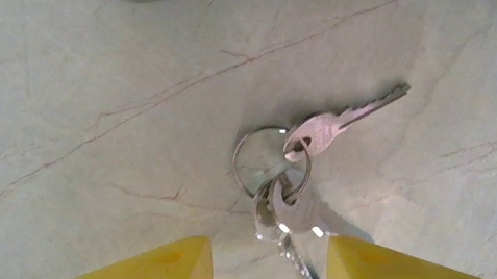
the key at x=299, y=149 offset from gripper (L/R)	right 8 millimetres
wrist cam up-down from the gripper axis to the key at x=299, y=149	up 14 millimetres
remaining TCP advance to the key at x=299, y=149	24 millimetres
